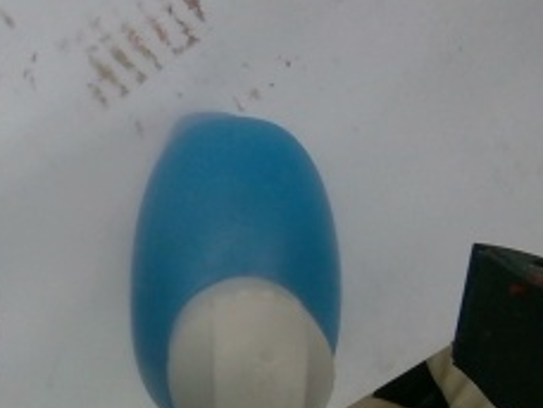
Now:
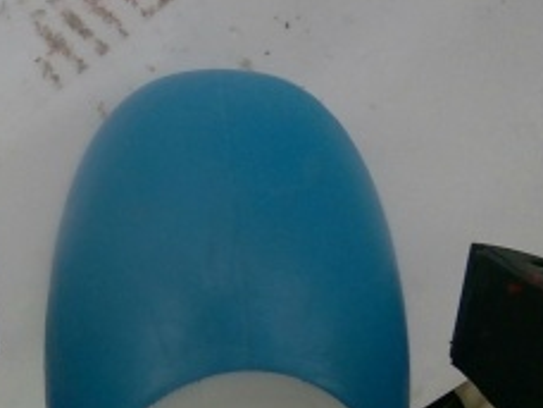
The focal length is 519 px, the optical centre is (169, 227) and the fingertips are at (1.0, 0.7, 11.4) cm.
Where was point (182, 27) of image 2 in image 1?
[204, 63]
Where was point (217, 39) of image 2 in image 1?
[233, 73]
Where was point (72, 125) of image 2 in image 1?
[115, 137]
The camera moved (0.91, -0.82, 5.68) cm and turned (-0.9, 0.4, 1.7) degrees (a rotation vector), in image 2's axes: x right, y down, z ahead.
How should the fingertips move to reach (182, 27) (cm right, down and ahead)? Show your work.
Same point in image 1: (204, 63)
Lens distortion: small
Without the rotation = (204, 63) rotated by (0.9, -0.4, -1.7) degrees = (196, 53)
Parallax in y = 53 - 27 = 26 px
Pixels from centre = 53 - 227 = -174 px
Depth = (focal length * move down - pixels from centre * move ahead) / parallax = (519 * (-0.82) - (-174) * 5.68) / 26 = (-425.58 - (-988.32)) / 26 = 562.74 / 26 = 21.6 cm
Right of the camera = (x - centre x) * depth / focal length = (182 - 169) * 21.6 / 519 = 0.5 cm
Down from the camera = (y - centre y) * depth / focal length = (27 - 227) * 21.6 / 519 = -8.3 cm
Offset = (right, down, depth) - fingertips = (0.5, -8.3, 21.6) - (1.0, 0.7, 11.4) = (-0.5, -9.0, 10.2) cm
Would closing now pinch that exact spot? no
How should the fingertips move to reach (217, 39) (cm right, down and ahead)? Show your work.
Same point in image 1: (233, 73)
Lens distortion: small
Without the rotation = (233, 73) rotated by (0.9, -0.4, -1.7) degrees = (225, 62)
Parallax in y = 62 - 39 = 23 px
Pixels from centre = 62 - 227 = -165 px
Depth = (focal length * move down - pixels from centre * move ahead) / parallax = (519 * (-0.82) - (-165) * 5.68) / 23 = (-425.58 - (-937.2)) / 23 = 511.62 / 23 = 22.2 cm
Right of the camera = (x - centre x) * depth / focal length = (217 - 169) * 22.2 / 519 = 2.1 cm
Down from the camera = (y - centre y) * depth / focal length = (39 - 227) * 22.2 / 519 = -8.0 cm
Offset = (right, down, depth) - fingertips = (2.1, -8.0, 22.2) - (1.0, 0.7, 11.4) = (1.1, -8.7, 10.8) cm
Would closing now pinch that exact spot? no
